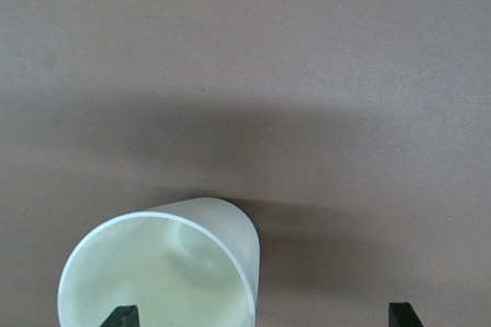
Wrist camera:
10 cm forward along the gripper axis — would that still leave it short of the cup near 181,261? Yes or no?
no
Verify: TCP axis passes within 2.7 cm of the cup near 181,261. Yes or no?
no
